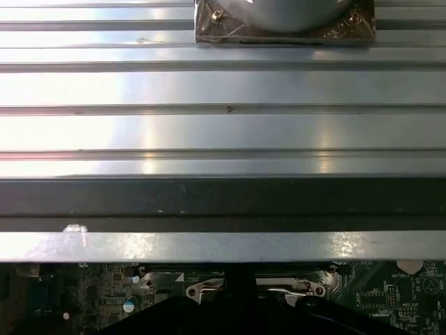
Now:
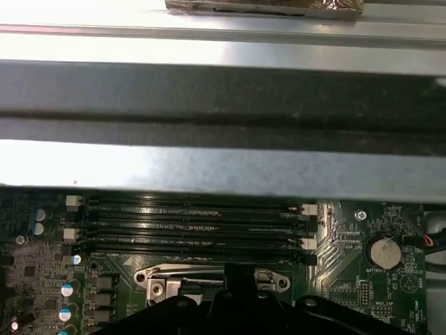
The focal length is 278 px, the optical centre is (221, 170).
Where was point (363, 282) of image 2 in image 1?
[390, 286]
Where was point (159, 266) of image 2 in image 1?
[208, 281]
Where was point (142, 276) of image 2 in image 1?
[193, 290]
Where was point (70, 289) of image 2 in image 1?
[132, 306]
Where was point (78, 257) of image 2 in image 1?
[136, 277]
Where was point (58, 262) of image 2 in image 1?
[117, 282]
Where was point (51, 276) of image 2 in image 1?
[111, 294]
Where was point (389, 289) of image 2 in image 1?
[413, 291]
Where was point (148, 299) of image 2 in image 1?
hidden
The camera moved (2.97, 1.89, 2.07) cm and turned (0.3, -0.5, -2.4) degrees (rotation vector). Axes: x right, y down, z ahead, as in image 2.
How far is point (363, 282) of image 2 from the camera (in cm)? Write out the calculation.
Same point in image 1: (390, 286)
Lens distortion: small
Corrected for the turn = (390, 286) rotated by (-0.3, 0.5, 2.4) degrees = (389, 295)
Shift in x = 389 - 363 = 26 px
Pixels from centre = 389 - 221 = 168 px
Depth = (focal length * move right - pixels from centre * move ahead) / shift = (278 * 2.97 - 168 * 2.07) / 26 = (825.66 - 347.76) / 26 = 477.9 / 26 = 18.4 cm
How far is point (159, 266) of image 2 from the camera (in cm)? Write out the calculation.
Same point in image 1: (208, 281)
Lens distortion: small
Corrected for the turn = (208, 281) rotated by (-0.3, 0.5, 2.4) degrees = (206, 282)
Shift in x = 206 - 159 = 47 px
Pixels from centre = 206 - 221 = -15 px
Depth = (focal length * move right - pixels from centre * move ahead) / shift = (278 * 2.97 - (-15) * 2.07) / 47 = (825.66 - (-31.05)) / 47 = 856.71 / 47 = 18.2 cm
